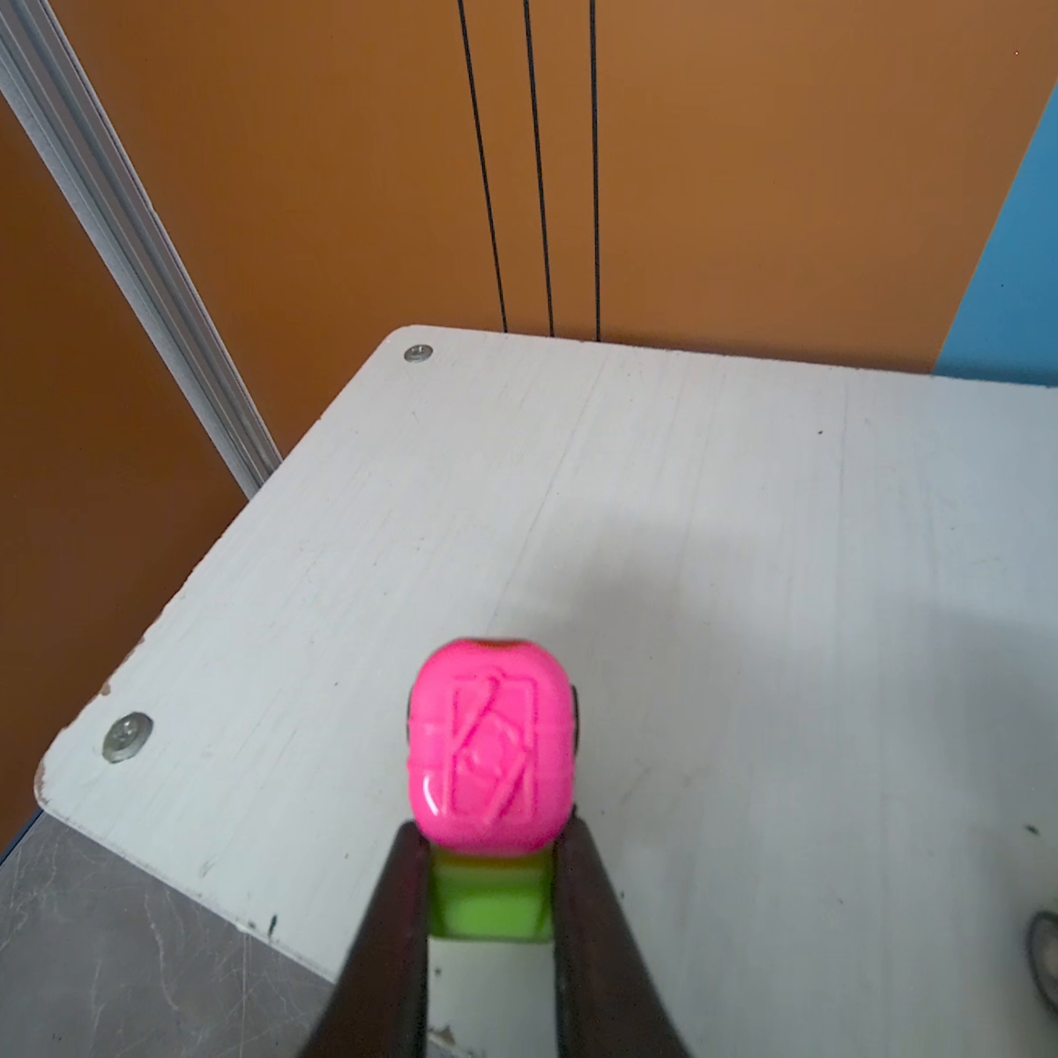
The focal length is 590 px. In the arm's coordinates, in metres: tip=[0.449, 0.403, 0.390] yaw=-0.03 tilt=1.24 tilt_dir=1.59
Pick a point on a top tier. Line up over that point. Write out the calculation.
Top tier: at (763, 549)
Spot straight below the gripper: (484, 850)
Offset right in the image ≈ 0.070 m
Offset up in the image ≈ 0.071 m
Image right, in the arm's axes = (cos(yaw), sin(yaw)) = (cos(-0.03), sin(-0.03)) = (1.000, -0.030)
Image up, in the arm's axes = (-sin(yaw), cos(yaw)) = (0.030, 1.000)
Move = offset right × image right + offset up × image up = 0.070 × (1.000, -0.030) + 0.071 × (0.030, 1.000) = (0.072, 0.069) m
Target = tip + move = (0.449, 0.403) + (0.072, 0.069) = (0.521, 0.472) m
Distance to move = √(0.072² + 0.069²) = 0.100 m
Lined up before moving (within 0.02 m)? 0.100 ≥ 0.02, so no
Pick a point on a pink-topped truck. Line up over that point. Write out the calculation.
Pink-topped truck: at (490, 746)
Spot straight below the gripper: (484, 850)
Offset right in the image ≈ 0.006 m
Offset up in the image ≈ 0.003 m
Image right, in the arm's axes = (cos(yaw), sin(yaw)) = (cos(-0.03), sin(-0.03)) = (1.000, -0.030)
Image up, in the arm's axes = (-sin(yaw), cos(yaw)) = (0.030, 1.000)
Move = offset right × image right + offset up × image up = 0.006 × (1.000, -0.030) + 0.003 × (0.030, 1.000) = (0.006, 0.003) m
Target = tip + move = (0.449, 0.403) + (0.006, 0.003) = (0.455, 0.406) m
Distance to move = √(0.006² + 0.003²) = 0.007 m
Lined up before moving (within 0.02 m)? 0.007 < 0.02, so yes
